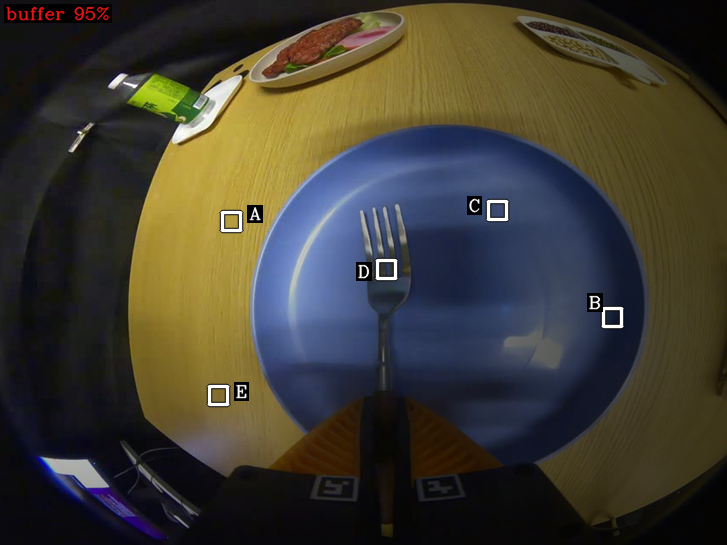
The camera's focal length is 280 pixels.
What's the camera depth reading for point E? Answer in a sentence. Along the camera's viewing axis, point E is 8.2 inches out.
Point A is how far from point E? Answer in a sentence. The distance of point E from point A is about 7.0 inches.
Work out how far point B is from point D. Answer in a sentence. The distance of point B from point D is about 4.8 inches.
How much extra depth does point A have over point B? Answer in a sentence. Point A sits deeper in the scene than point B, by 5.3 inches.
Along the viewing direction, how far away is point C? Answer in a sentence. From where the picture was taken, point C is about 5.3 inches away.
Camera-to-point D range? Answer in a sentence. Point D is at a depth of 6.0 inches.
